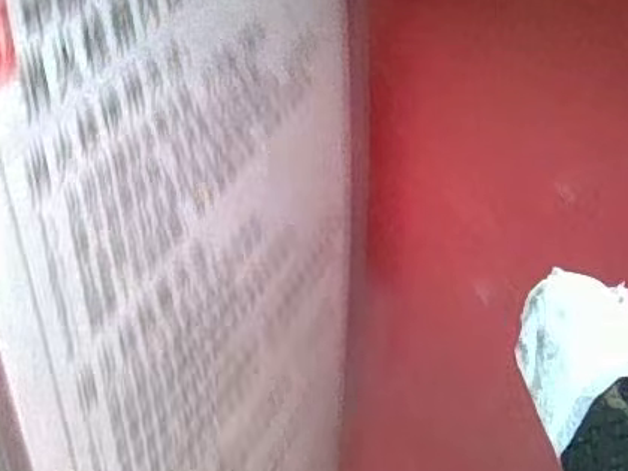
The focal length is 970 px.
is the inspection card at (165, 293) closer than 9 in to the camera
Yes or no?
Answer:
Yes
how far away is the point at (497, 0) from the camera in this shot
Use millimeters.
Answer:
245 mm
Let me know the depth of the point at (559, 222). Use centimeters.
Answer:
26.6 cm
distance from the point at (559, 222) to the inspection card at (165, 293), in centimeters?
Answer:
13.8 cm
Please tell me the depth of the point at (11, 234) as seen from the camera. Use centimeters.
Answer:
11.6 cm
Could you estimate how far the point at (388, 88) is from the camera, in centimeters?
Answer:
26.2 cm
